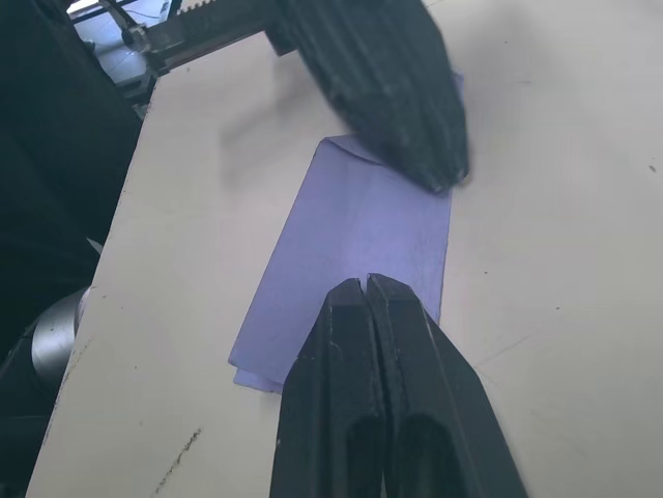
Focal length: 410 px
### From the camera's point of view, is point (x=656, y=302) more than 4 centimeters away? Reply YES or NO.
YES

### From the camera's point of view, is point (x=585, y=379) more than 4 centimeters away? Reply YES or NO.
YES

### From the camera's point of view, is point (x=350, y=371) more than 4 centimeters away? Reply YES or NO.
YES

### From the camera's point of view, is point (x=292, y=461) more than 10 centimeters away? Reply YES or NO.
NO

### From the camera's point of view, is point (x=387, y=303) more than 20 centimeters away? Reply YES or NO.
NO

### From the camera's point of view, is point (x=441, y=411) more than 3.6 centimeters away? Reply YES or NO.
YES

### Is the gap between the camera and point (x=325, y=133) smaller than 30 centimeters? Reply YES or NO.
YES

